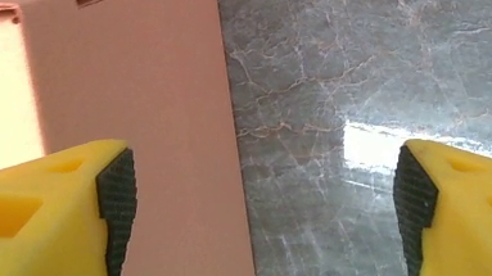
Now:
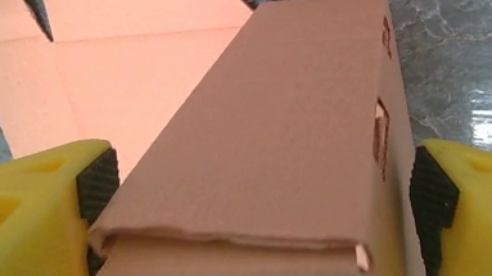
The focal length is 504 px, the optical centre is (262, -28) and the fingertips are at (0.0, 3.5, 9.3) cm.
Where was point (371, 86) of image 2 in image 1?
out of view
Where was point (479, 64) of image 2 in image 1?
[269, 5]
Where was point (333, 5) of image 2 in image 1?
out of view
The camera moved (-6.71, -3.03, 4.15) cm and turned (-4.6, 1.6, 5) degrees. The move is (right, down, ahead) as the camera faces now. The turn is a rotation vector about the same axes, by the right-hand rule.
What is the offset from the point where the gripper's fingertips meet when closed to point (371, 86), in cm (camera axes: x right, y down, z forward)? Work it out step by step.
Same point in image 1: out of view, so can't triangulate
Depth ≈ 9.9 cm
Right of the camera = (x - centre x) × depth / focal length = (371 - 262) × 9.9 / 504 = 2.1 cm
Down from the camera = (y - centre y) × depth / focal length = (86 - (-28)) × 9.9 / 504 = 2.2 cm
Offset = (right, down, depth) - fingertips = (2.1, 2.2, 9.9) - (0.0, 3.5, 9.3) = (2.1, -1.3, 0.6) cm
Would closing now pinch that exact spot? maybe
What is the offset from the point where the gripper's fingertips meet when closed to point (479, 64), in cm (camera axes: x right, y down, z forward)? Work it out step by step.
Same point in image 1: (269, 5)
Lens distortion: small
With the camera's turn undone = (269, 5) rotated by (4.6, -1.6, -5) degrees = (256, -36)
Parallax in x = 256 - 479 = -223 px
Pixels from centre = 256 - 262 = -6 px
Depth = (focal length × move right - pixels from centre × move ahead) / parallax = (504 × (-6.71) - (-6) × 4.15) / (-223) = (-3381.84 - (-24.9)) / (-223) = -3356.94 / (-223) = 15.1 cm
Right of the camera = (x - centre x) × depth / focal length = (479 - 262) × 15.1 / 504 = 6.5 cm
Down from the camera = (y - centre y) × depth / focal length = (64 - (-28)) × 15.1 / 504 = 2.8 cm
Offset = (right, down, depth) - fingertips = (6.5, 2.8, 15.1) - (0.0, 3.5, 9.3) = (6.5, -0.7, 5.8) cm
Would closing now pinch that exact spot? no
